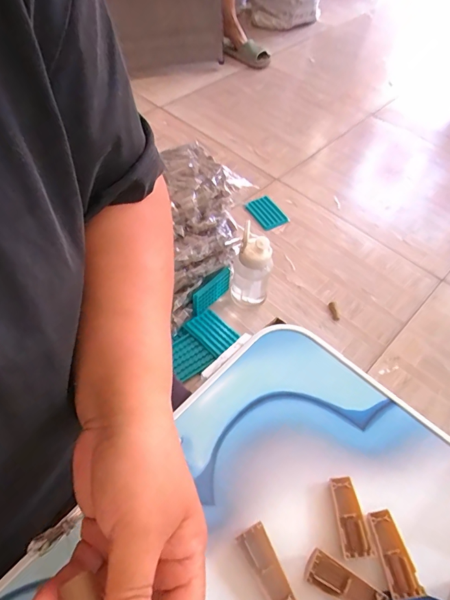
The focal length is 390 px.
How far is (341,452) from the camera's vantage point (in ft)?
0.964

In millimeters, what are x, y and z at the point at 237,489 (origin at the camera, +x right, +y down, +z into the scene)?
(9, 137, 282)

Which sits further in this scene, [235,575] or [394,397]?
[394,397]

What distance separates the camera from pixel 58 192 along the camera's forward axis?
21.1 cm

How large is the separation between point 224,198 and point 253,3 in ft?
5.676

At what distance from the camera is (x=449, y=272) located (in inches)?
43.30

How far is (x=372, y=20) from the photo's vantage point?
2189mm

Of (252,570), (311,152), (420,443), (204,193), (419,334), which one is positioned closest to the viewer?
(252,570)

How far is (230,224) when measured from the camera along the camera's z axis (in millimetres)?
914

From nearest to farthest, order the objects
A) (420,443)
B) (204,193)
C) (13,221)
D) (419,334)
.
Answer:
(13,221) < (420,443) < (204,193) < (419,334)

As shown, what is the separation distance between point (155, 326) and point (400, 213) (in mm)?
1152

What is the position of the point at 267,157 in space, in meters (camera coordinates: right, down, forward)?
(0.150, -0.506, 1.385)

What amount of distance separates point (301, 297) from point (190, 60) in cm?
135.5

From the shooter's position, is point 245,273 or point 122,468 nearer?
point 122,468

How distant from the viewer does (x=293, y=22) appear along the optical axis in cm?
186.2

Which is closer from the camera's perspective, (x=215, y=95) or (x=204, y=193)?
(x=204, y=193)

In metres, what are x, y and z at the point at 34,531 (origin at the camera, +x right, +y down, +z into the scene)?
(-0.133, 0.161, 0.271)

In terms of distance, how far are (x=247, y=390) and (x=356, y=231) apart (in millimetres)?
956

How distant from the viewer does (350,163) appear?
136.6 cm

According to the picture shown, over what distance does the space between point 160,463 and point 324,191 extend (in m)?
1.195

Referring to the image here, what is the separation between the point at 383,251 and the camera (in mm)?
1125

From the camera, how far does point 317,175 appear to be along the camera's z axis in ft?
4.678

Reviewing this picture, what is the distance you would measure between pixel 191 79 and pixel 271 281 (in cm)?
123.3
